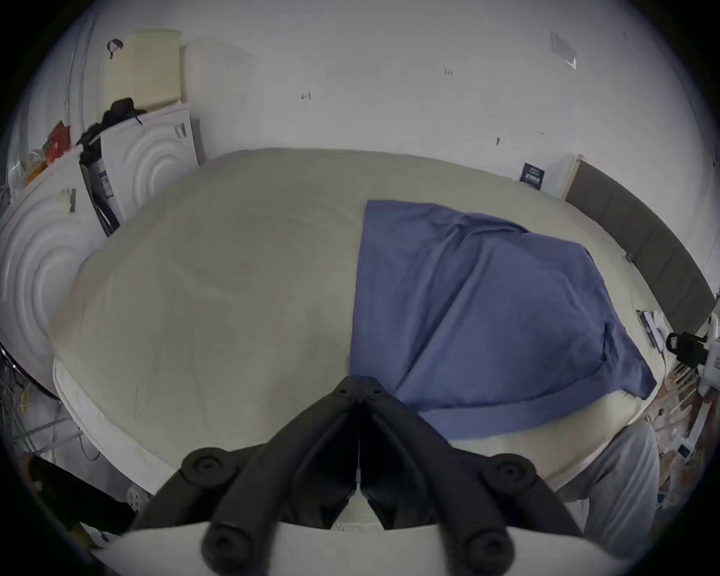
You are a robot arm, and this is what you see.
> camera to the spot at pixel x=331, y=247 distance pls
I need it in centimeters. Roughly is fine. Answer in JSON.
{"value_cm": 32}
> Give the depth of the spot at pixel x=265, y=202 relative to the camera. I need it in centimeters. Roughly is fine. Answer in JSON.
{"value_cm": 43}
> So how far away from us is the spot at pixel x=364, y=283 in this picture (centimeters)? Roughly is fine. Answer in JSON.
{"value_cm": 28}
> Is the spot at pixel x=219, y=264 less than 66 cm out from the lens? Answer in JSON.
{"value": true}
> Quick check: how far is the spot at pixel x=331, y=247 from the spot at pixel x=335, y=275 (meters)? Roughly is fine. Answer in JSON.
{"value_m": 0.06}
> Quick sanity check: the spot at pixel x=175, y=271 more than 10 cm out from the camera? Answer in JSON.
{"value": true}
